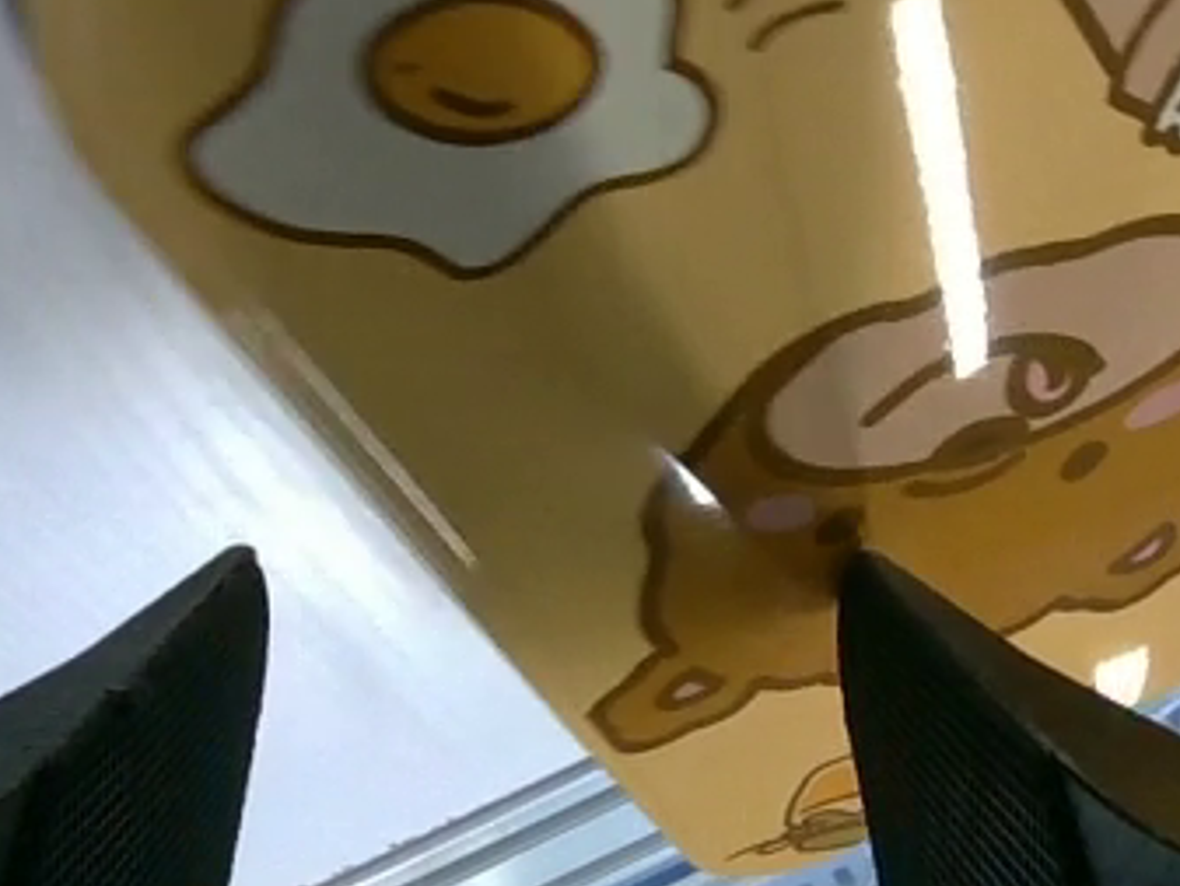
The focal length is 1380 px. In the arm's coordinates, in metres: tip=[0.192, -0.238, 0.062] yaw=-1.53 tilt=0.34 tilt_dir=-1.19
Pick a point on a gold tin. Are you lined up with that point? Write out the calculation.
Gold tin: pixel (1017, 82)
Where the gripper would land: (550, 582)
Offset right in the picture ~ 0.036 m
Offset up in the picture ~ 0.061 m
Picture right, in the arm's axes = (cos(yaw), sin(yaw)) = (cos(-1.53), sin(-1.53)) = (0.041, -0.999)
Picture up, in the arm's axes = (-sin(yaw), cos(yaw)) = (0.999, 0.041)
Move = offset right * picture right + offset up * picture up = 0.036 * (0.041, -0.999) + 0.061 * (0.999, 0.041) = (0.062, -0.033) m
Goal = tip + move = (0.192, -0.238) + (0.062, -0.033) = (0.254, -0.271) m
Distance to move = sqrt(0.062**2 + (-0.033)**2) = 0.070 m
Lined up (within 0.02 m)? 0.070 >= 0.02, so no
